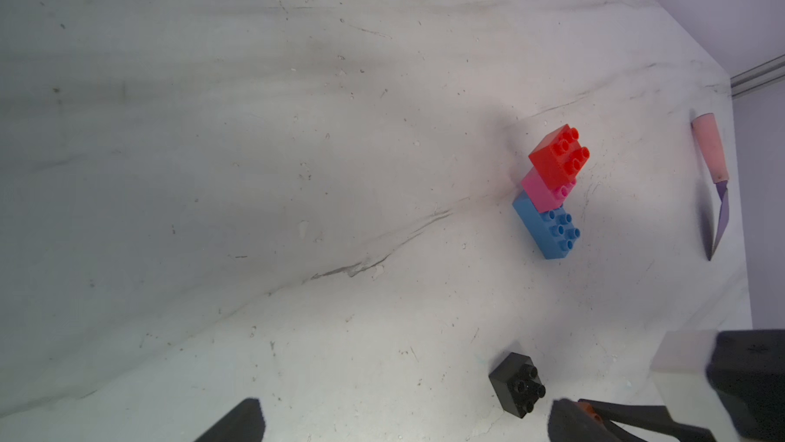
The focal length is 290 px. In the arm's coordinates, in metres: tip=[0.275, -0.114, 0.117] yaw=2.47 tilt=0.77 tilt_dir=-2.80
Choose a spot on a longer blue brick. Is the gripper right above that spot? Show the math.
Longer blue brick: at (554, 233)
Where the gripper would land: (337, 362)
Offset right in the picture ~ 0.181 m
Offset up in the picture ~ 0.089 m
Picture right, in the arm's axes = (cos(yaw), sin(yaw)) = (cos(2.47), sin(2.47)) = (-0.783, 0.622)
Picture up, in the arm's axes = (-sin(yaw), cos(yaw)) = (-0.622, -0.783)
Move = offset right * picture right + offset up * picture up = 0.181 * (-0.783, 0.622) + 0.089 * (-0.622, -0.783) = (-0.197, 0.043) m
Goal = tip + move = (0.275, -0.114) + (-0.197, 0.043) = (0.078, -0.071) m
Distance to move = sqrt((-0.197)**2 + 0.043**2) = 0.202 m
Lined up (within 0.02 m)? 0.202 >= 0.02, so no
